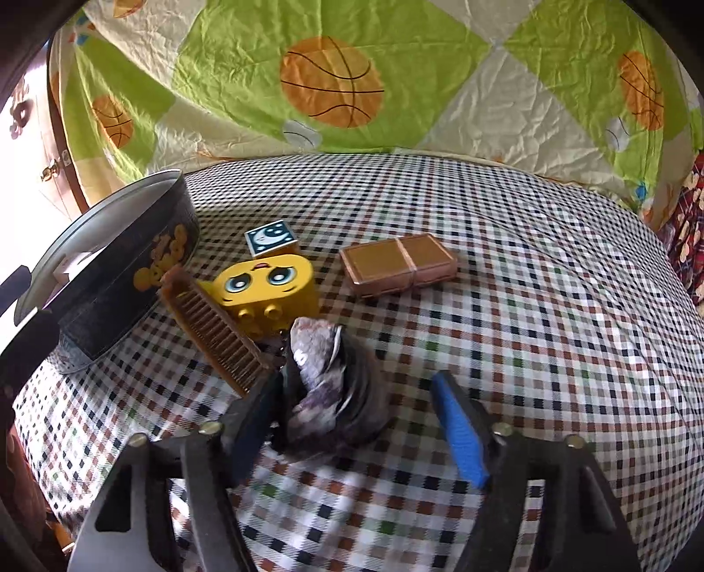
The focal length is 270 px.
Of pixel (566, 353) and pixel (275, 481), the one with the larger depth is pixel (566, 353).
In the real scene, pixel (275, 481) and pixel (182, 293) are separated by 11 cm, point to point.
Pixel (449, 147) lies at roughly 36 cm from the camera.
